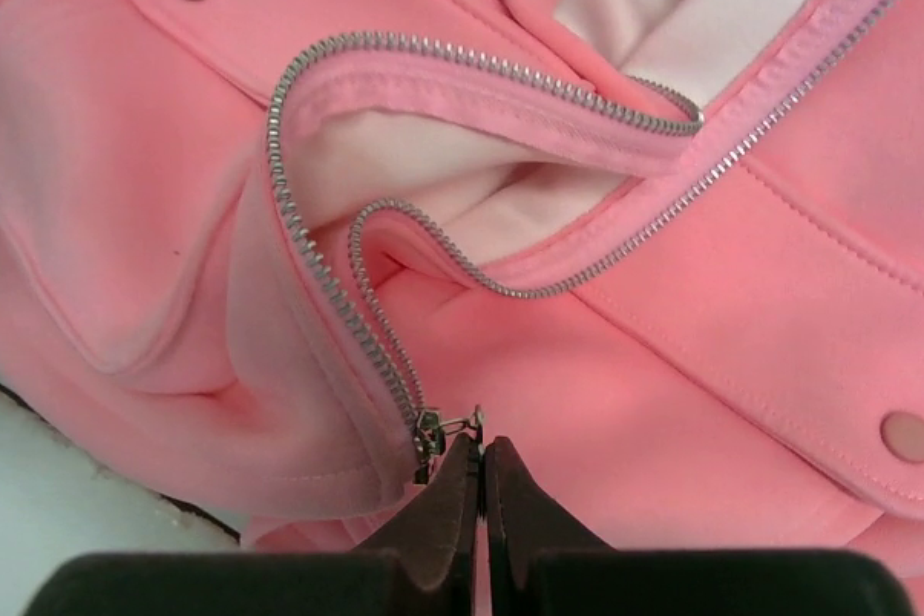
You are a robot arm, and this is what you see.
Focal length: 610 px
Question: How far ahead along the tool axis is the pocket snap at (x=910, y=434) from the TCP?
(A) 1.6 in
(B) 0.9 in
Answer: (B)

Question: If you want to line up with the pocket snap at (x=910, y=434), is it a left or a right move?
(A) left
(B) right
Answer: (B)

